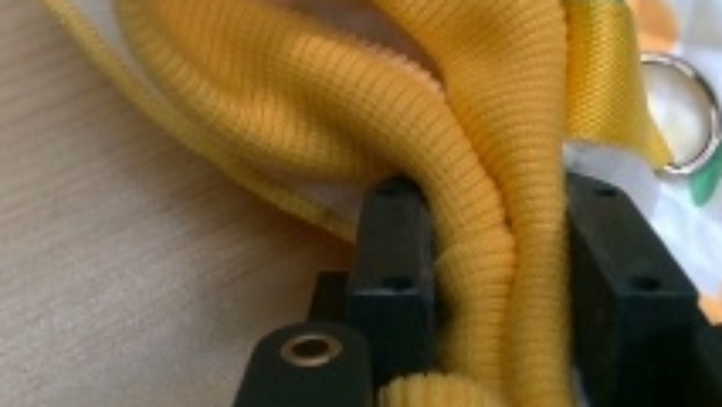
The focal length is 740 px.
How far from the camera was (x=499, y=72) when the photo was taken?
0.09m

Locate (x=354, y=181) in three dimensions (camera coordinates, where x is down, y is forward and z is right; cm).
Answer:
(-0.3, 10.1, -0.1)

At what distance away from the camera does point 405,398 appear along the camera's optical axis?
73 millimetres

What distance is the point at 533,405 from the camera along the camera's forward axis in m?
0.08

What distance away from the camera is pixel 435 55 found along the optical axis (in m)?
0.09

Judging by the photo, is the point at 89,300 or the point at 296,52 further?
the point at 89,300

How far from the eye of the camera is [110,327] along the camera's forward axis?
0.12 meters

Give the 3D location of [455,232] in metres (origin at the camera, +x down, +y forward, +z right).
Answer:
(0.004, 0.091, 0.012)

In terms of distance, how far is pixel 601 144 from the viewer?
0.10 m

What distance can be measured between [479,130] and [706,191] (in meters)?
0.07

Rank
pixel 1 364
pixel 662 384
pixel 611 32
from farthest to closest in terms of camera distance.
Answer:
1. pixel 1 364
2. pixel 611 32
3. pixel 662 384

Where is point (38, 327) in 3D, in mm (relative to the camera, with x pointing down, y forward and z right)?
(19, 120, -50)

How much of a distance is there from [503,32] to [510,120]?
1.1 centimetres

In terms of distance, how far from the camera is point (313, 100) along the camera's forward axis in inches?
3.67

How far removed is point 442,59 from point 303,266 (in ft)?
0.17

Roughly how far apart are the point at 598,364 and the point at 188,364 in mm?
68

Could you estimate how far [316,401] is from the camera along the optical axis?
64 mm

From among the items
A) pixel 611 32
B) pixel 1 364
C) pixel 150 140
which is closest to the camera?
pixel 611 32

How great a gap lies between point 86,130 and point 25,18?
2.8 centimetres

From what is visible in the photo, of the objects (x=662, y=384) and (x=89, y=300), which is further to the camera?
(x=89, y=300)

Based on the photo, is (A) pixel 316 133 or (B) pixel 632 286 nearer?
(B) pixel 632 286

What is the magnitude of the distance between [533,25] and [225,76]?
3.9cm

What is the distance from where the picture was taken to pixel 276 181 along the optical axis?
113mm
